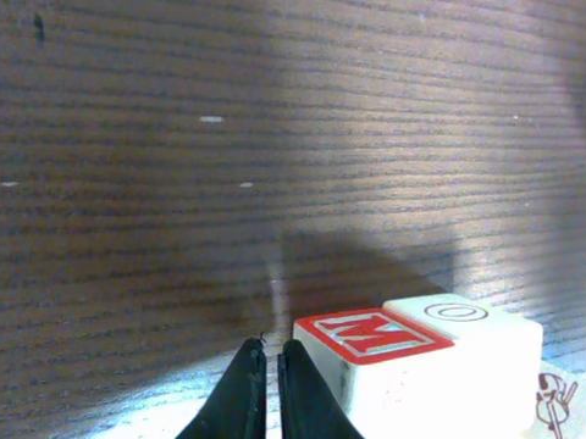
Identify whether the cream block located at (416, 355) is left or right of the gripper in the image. For the cream block located at (416, 355), it's right.
